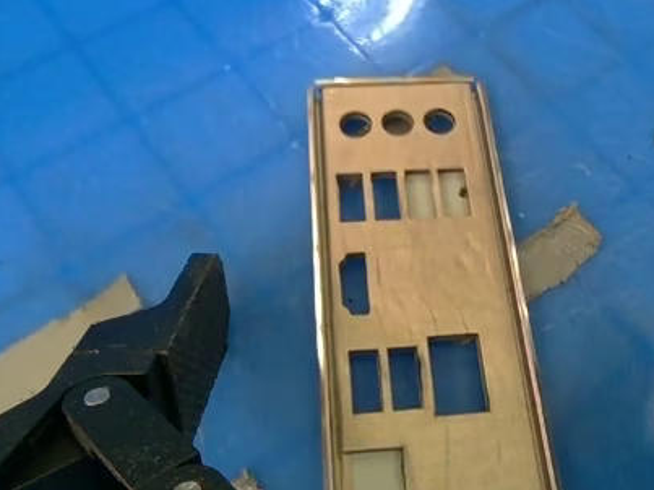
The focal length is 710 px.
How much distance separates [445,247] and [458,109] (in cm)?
4.6

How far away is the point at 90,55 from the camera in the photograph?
0.225 meters

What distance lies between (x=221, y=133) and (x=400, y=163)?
0.173 ft

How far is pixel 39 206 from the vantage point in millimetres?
201

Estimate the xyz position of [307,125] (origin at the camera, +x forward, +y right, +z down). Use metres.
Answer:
(0.210, -0.005, -0.035)

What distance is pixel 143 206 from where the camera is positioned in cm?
20.0

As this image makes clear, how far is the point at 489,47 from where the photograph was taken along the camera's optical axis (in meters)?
0.222

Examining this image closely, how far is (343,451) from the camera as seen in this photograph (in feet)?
0.550

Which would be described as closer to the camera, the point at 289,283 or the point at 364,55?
the point at 289,283

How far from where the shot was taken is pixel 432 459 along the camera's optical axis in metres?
0.165

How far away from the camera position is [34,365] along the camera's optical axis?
18.0cm

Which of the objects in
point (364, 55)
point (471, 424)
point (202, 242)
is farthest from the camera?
point (364, 55)

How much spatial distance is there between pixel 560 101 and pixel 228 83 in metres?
0.102

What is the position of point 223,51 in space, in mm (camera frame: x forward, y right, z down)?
(224, -32, -61)

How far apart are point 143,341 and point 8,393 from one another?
0.069 metres

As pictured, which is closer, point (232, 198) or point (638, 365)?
point (638, 365)

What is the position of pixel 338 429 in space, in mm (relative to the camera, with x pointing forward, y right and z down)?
(170, 3, 44)

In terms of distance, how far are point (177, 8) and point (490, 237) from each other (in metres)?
0.126

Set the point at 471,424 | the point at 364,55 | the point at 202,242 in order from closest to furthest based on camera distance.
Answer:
the point at 471,424 → the point at 202,242 → the point at 364,55

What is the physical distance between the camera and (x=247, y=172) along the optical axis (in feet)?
0.668

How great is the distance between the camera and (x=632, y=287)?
0.183 m

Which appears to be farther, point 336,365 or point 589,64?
point 589,64

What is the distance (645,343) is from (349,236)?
0.272 ft
